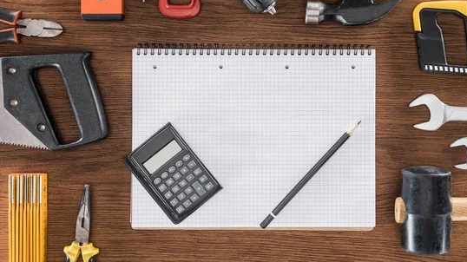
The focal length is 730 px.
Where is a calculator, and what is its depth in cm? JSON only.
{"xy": [172, 173], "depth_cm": 88.9}
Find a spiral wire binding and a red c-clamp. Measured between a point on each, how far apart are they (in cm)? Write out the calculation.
Spiral wire binding: at (251, 49), depth ~ 90.2 cm
Red c-clamp: at (174, 8), depth ~ 89.1 cm
Difference across the image ~ 10.6 cm
Depth difference = 90.2 - 89.1 = 1.1 cm
Distance = sqrt(difference across the image**2 + depth difference**2) = sqrt(10.6**2 + 1.1**2) = 10.7 cm
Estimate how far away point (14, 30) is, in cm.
88.2
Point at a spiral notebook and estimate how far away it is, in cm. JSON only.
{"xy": [263, 132], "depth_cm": 90.4}
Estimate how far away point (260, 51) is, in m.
0.90
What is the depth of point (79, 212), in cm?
89.2
